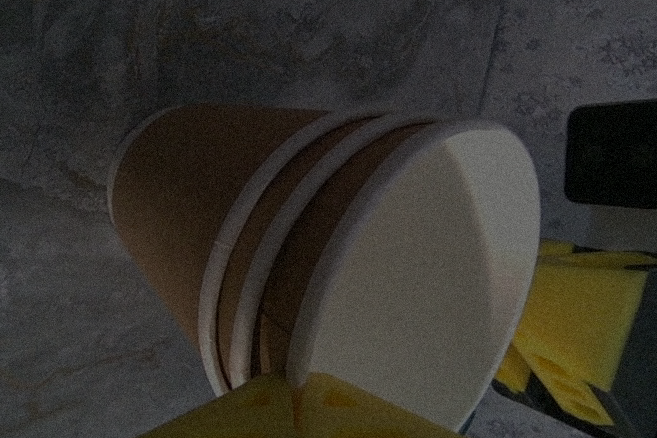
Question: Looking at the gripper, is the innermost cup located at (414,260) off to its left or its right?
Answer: Right

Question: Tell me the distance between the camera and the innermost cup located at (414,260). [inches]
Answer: 5 in

